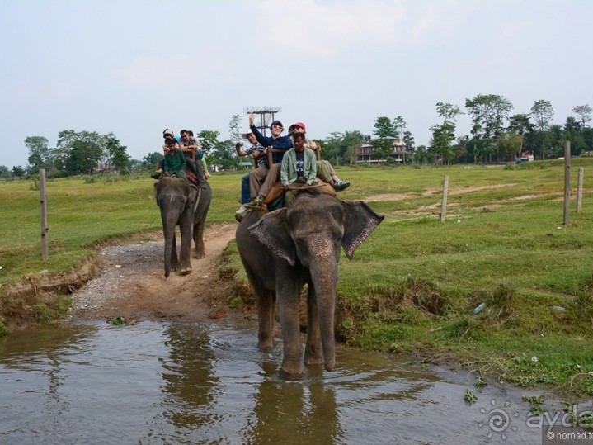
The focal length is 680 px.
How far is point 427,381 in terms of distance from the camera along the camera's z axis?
8473mm

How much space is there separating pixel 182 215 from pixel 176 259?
1.03 m

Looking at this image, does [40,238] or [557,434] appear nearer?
[557,434]

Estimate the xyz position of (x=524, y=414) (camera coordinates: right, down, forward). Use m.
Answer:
(2.43, 2.05, 7.20)

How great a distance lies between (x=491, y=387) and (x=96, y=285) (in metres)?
8.99

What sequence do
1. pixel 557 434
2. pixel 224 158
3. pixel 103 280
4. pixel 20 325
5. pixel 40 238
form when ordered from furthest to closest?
pixel 224 158
pixel 40 238
pixel 103 280
pixel 20 325
pixel 557 434

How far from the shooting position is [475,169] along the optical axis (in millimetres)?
51649

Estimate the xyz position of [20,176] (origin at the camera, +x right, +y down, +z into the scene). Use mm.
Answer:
(-31822, -5321, 78394)

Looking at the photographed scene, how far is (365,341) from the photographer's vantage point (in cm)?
1018

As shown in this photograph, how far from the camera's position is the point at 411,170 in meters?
55.2

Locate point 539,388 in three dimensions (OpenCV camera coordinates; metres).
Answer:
(2.83, 1.93, 7.84)

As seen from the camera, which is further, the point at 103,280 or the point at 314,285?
the point at 103,280

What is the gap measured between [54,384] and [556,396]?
244 inches

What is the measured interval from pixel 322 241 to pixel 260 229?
949 millimetres

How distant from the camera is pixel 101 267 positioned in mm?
15634

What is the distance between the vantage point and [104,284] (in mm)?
14253

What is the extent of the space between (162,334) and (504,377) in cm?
579

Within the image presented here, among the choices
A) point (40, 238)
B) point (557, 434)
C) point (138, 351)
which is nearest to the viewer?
point (557, 434)

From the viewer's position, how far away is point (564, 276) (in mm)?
11235

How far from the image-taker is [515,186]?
31736 mm

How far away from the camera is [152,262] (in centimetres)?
1609

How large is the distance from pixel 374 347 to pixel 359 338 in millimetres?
368
